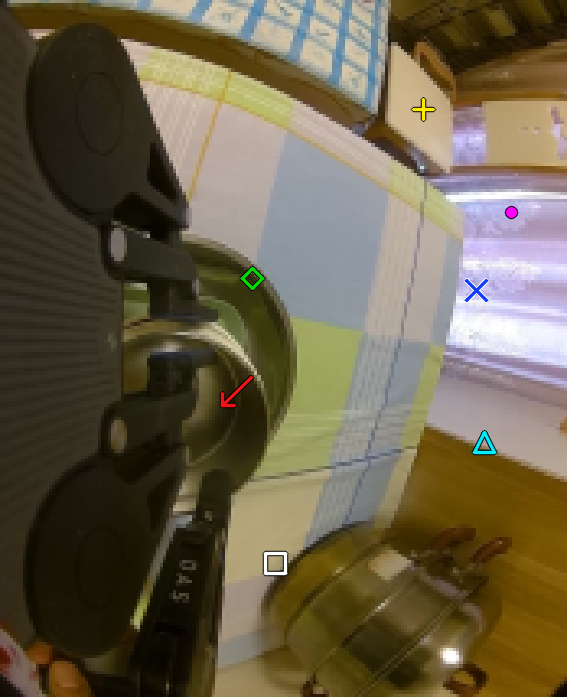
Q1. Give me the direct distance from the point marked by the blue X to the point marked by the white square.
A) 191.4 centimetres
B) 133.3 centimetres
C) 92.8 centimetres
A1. B)

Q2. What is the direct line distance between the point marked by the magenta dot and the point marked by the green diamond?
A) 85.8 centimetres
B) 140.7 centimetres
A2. B)

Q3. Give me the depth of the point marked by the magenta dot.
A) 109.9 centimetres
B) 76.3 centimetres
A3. A)

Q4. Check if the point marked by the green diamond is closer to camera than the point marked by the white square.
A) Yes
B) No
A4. A)

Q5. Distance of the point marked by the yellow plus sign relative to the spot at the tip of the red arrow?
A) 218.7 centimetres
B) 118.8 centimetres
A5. B)

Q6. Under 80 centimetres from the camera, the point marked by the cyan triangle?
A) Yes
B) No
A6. A)

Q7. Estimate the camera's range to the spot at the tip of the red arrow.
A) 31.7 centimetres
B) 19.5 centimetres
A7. B)

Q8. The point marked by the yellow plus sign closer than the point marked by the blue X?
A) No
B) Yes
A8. B)

